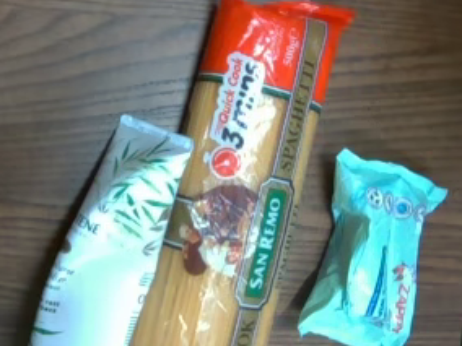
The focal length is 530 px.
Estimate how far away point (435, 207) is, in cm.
34.9
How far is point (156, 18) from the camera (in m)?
0.351
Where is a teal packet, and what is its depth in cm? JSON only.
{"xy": [358, 311], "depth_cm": 30.9}
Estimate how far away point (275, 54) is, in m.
0.319
